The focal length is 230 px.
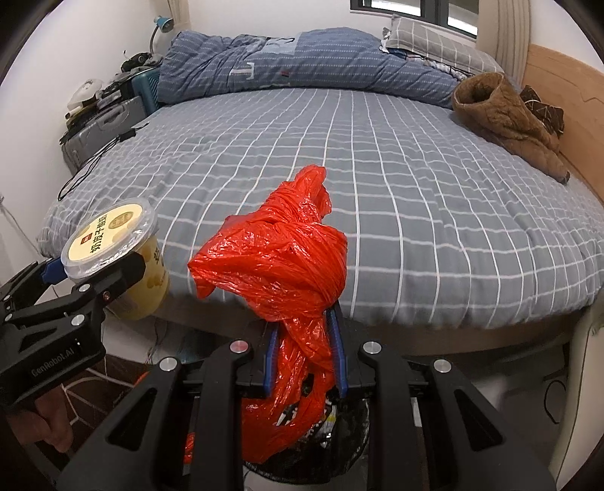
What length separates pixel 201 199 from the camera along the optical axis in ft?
1.007

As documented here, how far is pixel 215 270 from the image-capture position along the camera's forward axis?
0.299 feet

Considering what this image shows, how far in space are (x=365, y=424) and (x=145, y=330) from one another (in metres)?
0.810

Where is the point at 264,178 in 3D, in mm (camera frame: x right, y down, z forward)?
(-65, -104, 343)

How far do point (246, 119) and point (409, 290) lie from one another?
587mm

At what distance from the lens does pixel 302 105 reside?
25.76 inches

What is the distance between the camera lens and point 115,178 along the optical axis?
375 mm

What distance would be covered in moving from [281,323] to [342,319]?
2.5cm

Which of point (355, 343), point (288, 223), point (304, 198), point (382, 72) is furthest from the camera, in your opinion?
point (382, 72)

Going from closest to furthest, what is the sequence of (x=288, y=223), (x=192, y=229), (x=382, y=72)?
(x=288, y=223)
(x=192, y=229)
(x=382, y=72)

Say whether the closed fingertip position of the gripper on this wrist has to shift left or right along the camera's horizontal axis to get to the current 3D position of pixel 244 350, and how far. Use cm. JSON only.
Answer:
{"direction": "left", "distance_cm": 2.3}

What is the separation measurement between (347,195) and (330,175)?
0.203ft

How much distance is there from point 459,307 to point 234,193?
0.329 meters

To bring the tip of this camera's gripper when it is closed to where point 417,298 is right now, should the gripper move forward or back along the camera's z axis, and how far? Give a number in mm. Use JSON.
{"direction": "forward", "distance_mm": 99}

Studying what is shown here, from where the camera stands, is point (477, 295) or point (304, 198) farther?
point (477, 295)

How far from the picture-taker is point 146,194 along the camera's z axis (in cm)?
33.5

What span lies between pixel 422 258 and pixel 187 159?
1.442ft

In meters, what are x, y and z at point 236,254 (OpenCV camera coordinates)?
(-0.029, 0.003, 0.092)

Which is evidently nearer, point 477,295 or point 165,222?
point 477,295

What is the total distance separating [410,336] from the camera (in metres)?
0.309

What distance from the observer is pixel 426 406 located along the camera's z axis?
0.177 ft

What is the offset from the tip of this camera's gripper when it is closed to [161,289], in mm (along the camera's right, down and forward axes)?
(-114, -3, 23)

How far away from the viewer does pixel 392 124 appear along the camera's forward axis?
1.711ft

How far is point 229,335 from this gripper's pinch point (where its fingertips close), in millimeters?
365

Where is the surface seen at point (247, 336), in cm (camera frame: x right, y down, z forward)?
(-2.3, 3.5, 8.4)

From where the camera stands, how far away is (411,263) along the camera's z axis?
0.234 m

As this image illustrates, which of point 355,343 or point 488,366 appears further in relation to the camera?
point 488,366
